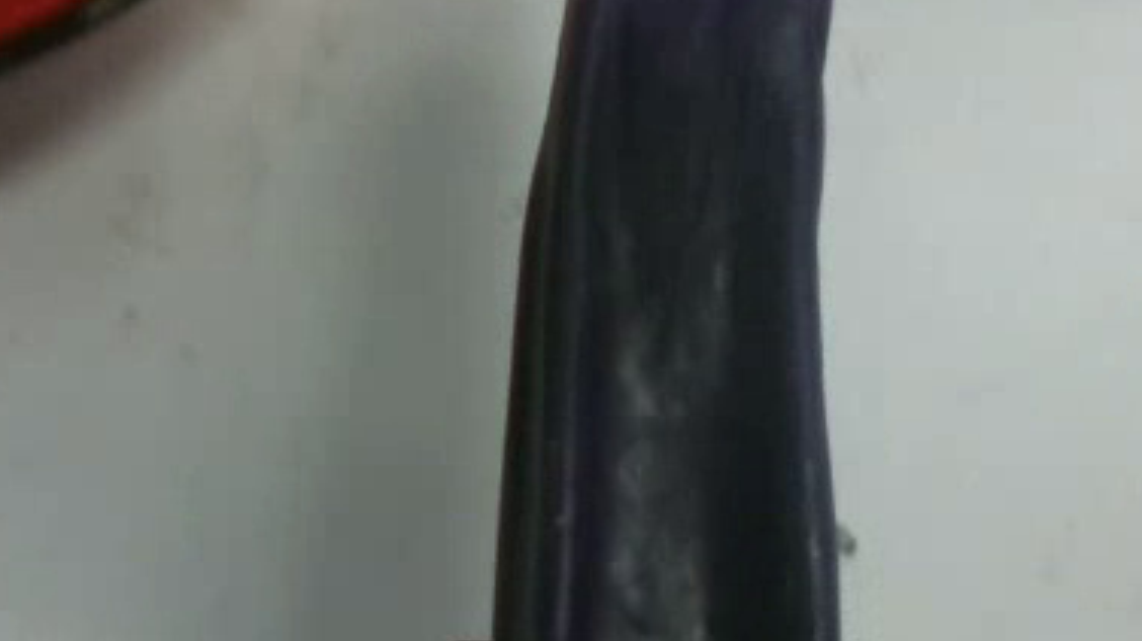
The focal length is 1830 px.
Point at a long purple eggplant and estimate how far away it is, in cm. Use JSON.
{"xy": [669, 521], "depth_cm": 16.3}
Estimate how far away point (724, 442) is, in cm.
16.6
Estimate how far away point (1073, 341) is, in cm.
28.3
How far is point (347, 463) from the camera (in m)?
0.28
